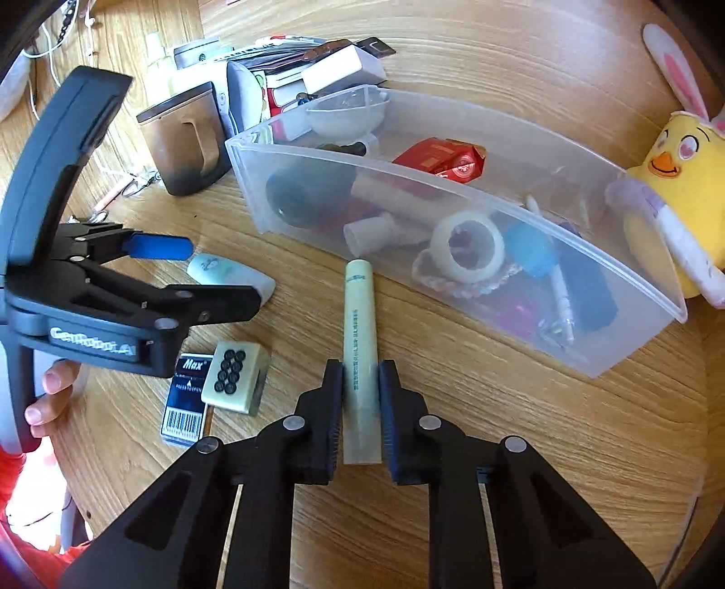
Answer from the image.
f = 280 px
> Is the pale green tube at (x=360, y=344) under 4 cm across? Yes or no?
Yes
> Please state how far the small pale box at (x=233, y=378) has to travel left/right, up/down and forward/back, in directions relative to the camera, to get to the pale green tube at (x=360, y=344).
Right: 5.8 cm; up: 1.6 cm; forward: 0.9 cm
